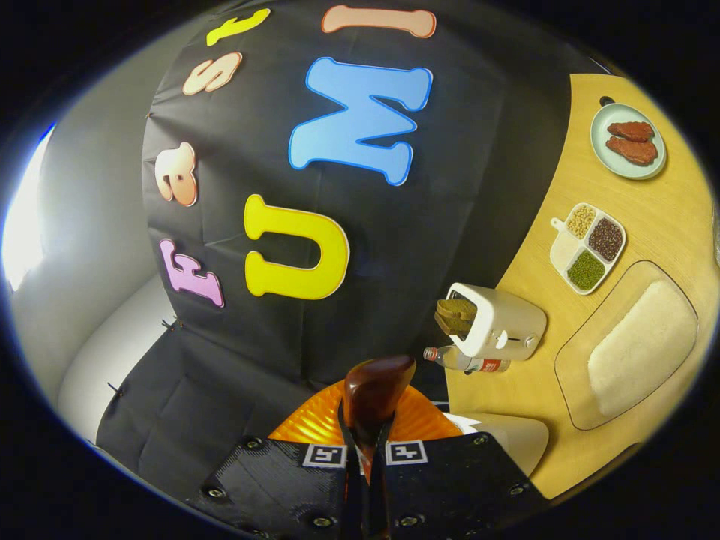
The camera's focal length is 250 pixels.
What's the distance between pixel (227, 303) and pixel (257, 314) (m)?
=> Straight line: 0.13 metres.
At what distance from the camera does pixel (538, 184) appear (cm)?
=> Looks like 42 centimetres.
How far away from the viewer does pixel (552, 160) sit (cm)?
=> It's 37 centimetres away.
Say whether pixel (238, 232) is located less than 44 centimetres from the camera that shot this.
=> Nope.
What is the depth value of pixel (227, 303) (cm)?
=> I'd say 78 centimetres.
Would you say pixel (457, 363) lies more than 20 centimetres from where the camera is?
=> Yep.
